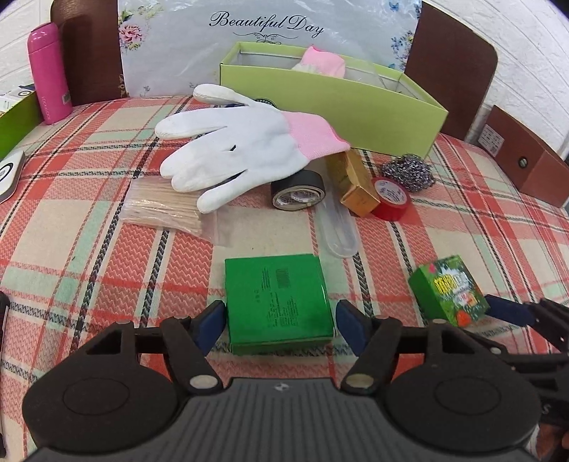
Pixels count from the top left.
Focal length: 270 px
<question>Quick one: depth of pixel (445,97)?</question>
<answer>Depth: 38.6 cm.</answer>
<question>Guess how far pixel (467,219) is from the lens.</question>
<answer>Around 27.5 cm.</answer>
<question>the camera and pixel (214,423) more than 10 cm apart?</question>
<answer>no</answer>
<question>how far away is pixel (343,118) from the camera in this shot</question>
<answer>Maybe 27.9 cm.</answer>
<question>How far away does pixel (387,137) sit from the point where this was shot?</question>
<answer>29.7 cm or so.</answer>
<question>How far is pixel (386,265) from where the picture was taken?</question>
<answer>20.8 cm from the camera.</answer>
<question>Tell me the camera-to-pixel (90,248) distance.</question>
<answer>Approximately 17.7 cm.</answer>
